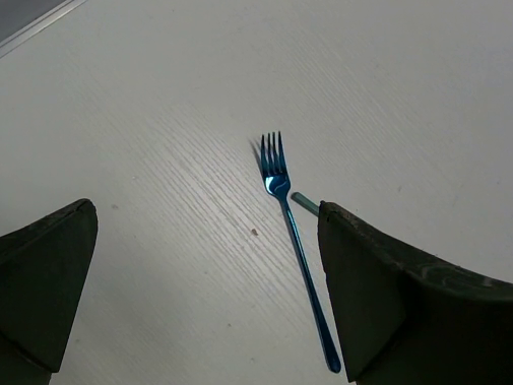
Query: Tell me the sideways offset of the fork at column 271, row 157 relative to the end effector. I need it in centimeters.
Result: Right 5.1 cm
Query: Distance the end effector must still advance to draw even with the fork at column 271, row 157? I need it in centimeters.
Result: 15.2 cm
